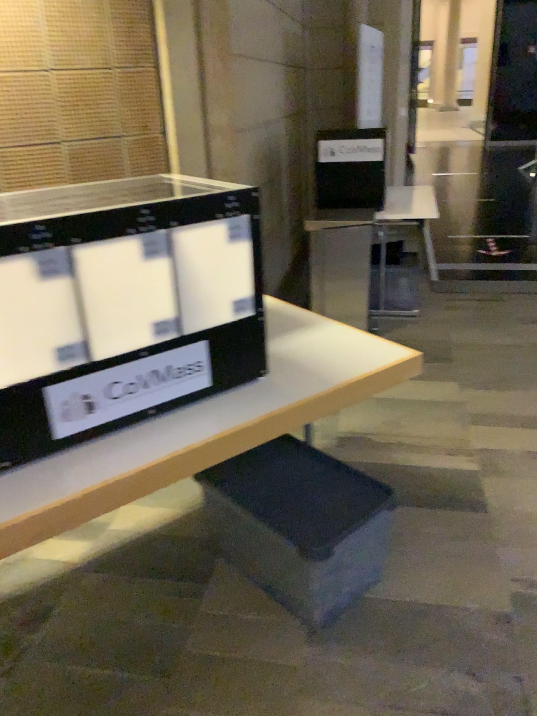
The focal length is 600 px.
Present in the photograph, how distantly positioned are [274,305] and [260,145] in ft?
7.78

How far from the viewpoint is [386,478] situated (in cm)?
246

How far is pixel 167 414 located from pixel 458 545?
46.9 inches

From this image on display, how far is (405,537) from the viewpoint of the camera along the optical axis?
214cm

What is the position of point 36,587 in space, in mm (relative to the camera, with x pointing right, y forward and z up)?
(-766, 1984, -787)

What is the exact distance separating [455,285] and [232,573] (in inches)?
135

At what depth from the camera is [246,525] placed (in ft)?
6.30

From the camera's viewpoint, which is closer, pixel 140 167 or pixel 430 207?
pixel 140 167

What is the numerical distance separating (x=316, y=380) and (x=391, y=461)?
108cm

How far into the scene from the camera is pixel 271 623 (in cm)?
180

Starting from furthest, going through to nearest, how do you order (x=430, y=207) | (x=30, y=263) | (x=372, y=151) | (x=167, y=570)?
(x=430, y=207) → (x=372, y=151) → (x=167, y=570) → (x=30, y=263)

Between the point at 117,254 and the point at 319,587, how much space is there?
1117 millimetres

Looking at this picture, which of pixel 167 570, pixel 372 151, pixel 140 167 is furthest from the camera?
pixel 372 151

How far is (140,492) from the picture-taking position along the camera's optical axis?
52.7 inches

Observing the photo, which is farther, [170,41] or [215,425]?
[170,41]

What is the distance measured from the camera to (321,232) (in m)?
3.63

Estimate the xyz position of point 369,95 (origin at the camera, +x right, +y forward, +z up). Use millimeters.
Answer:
(835, 4902, 2091)

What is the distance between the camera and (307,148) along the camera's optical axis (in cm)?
495

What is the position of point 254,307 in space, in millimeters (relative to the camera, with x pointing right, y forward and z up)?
(-34, 1569, 112)

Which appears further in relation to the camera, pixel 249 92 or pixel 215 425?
pixel 249 92

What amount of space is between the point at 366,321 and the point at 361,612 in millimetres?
2378

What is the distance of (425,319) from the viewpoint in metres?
4.09

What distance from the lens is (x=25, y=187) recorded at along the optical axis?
2225 millimetres
